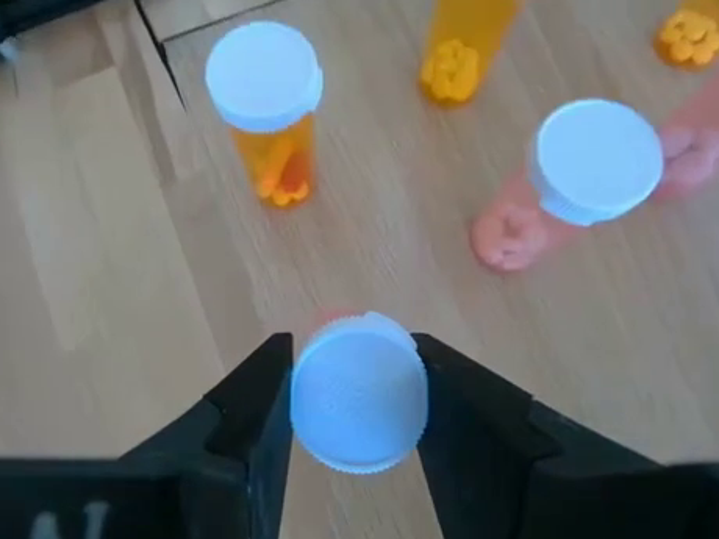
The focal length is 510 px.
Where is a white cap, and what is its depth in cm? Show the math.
Location: (263, 71)
Endpoints: (212, 95), (316, 57)
Size in the image = √((316 − 212)² + (95 − 57)²) = 111 px
True size ≈ 2.5 cm
Depth = focal length × true size ÷ size in the image = 510 × 2.5 ÷ 111 = 11.5 cm
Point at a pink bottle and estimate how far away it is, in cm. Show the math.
Location: (590, 177)
Endpoints: (534, 138), (585, 227)
Size in the image = √((585 − 534)² + (227 − 138)²) = 103 px
True size ≈ 2.2 cm
Depth = focal length × true size ÷ size in the image = 510 × 2.2 ÷ 103 = 10.9 cm
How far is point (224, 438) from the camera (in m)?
0.07
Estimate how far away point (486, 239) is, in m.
0.16
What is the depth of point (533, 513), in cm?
5.7
